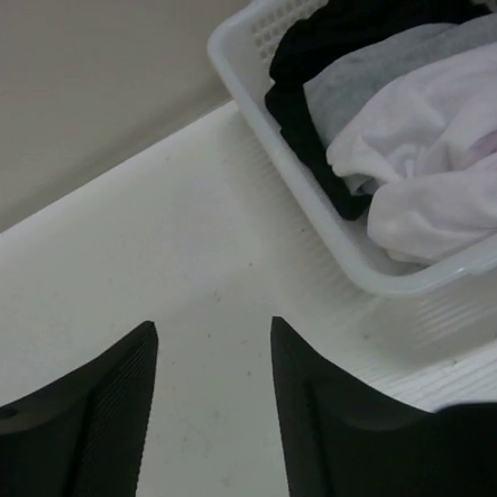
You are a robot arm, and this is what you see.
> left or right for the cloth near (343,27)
right
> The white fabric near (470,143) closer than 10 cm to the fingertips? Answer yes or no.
No.
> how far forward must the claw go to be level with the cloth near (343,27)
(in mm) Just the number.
354
